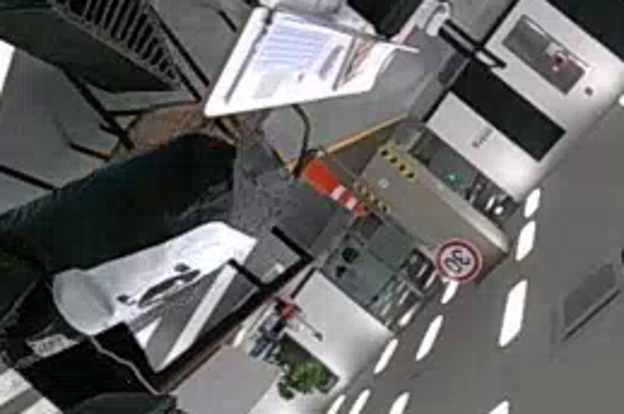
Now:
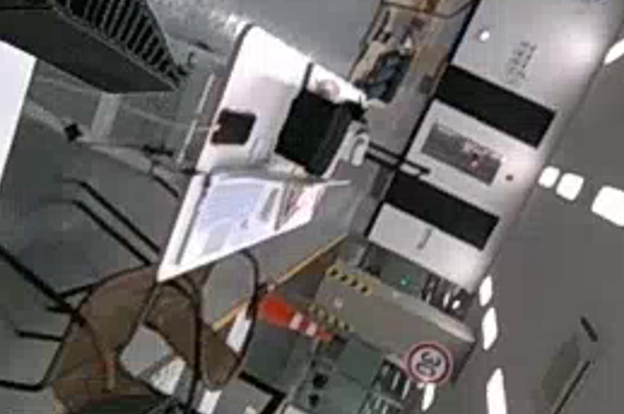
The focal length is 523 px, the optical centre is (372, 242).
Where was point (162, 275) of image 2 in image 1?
[210, 111]
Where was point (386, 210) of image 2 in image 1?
[451, 99]
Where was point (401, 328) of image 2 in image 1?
[438, 221]
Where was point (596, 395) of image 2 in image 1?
[614, 327]
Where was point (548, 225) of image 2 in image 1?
[616, 148]
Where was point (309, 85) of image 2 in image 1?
out of view
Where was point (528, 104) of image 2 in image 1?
out of view
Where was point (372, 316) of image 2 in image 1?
[412, 204]
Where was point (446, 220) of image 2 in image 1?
[509, 123]
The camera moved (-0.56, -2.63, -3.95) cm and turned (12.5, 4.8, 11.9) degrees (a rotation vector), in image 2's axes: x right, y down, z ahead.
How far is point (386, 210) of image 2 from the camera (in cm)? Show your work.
In image 1: (451, 99)
Lens distortion: small
With the camera's turn undone = (451, 99) rotated by (-12.5, -4.8, -11.9) degrees = (387, 208)
Disparity in y = 208 - 210 = -2 px, too small to triangulate
Estimated depth ~ 939.8 cm
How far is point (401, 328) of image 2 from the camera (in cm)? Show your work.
In image 1: (438, 221)
Lens distortion: small
With the camera's turn undone = (438, 221) rotated by (-12.5, -4.8, -11.9) degrees = (401, 326)
Disparity in y = 326 - 328 = -2 px, too small to triangulate
Estimated depth ~ 807.9 cm
